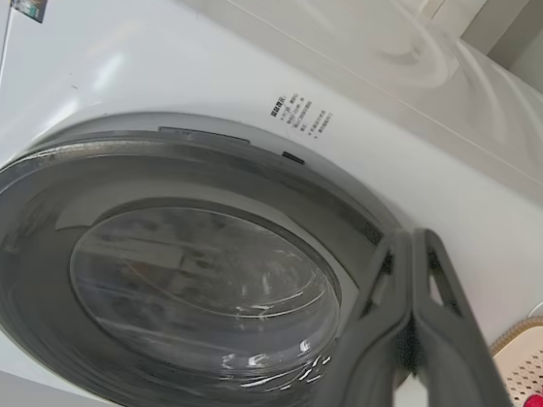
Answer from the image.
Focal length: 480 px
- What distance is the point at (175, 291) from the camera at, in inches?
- 24.1 in
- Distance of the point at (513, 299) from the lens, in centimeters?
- 49.9 cm
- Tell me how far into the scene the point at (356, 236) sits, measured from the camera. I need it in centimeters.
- 42.7 cm
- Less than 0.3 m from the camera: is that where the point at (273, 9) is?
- no
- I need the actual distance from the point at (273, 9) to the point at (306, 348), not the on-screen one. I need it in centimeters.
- 40.8 cm
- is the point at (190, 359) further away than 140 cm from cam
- no
